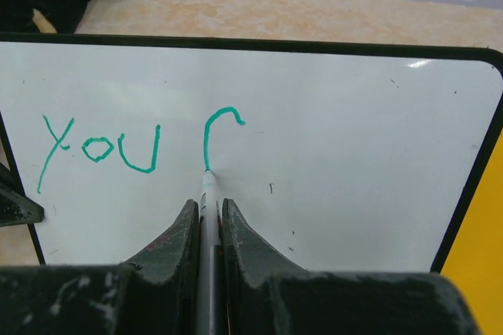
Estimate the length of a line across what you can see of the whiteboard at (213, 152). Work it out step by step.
Physical span ~ 30.1 cm
Opposite edges: (6, 148), (486, 159)
Apparent span = sqrt((486 - 6)**2 + (159 - 148)**2) = 480 px
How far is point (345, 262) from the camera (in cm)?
21.0
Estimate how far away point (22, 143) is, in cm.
21.9
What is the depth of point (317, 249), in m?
0.209
